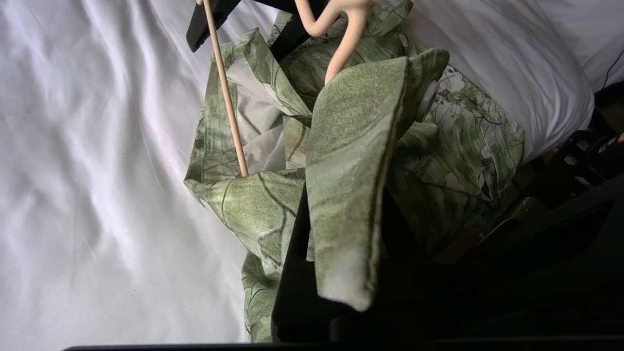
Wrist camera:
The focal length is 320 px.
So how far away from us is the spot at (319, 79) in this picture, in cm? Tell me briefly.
The spot at (319, 79) appears at a camera distance of 32.6 centimetres.

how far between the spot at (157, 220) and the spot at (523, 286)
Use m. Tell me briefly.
The estimated distance from the spot at (523, 286) to the spot at (157, 220) is 0.295 metres.

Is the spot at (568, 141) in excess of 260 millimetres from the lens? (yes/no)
Yes

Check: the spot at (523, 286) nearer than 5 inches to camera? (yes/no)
No

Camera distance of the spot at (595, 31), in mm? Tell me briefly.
The depth of the spot at (595, 31) is 923 millimetres.

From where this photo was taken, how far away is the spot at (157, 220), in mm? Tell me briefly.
The spot at (157, 220) sits 287 millimetres from the camera.

